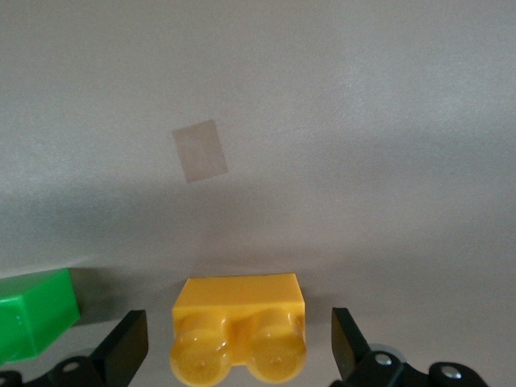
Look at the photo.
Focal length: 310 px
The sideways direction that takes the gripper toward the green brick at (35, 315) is left.
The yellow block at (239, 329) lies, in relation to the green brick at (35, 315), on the right side of it in the image.
